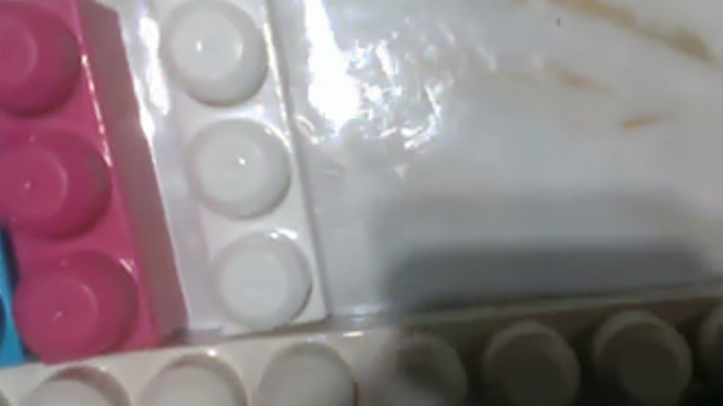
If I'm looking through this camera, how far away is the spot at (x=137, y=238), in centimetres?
It's roughly 27.4 cm from the lens.
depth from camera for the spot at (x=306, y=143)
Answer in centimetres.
The depth is 30.7 cm.
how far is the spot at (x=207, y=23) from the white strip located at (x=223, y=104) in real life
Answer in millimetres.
That's roughly 23 mm.
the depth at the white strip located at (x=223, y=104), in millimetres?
About 280 mm from the camera.
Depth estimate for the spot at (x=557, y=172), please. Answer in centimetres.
I'd say 30.6 cm.
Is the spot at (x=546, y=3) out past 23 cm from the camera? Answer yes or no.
Yes.
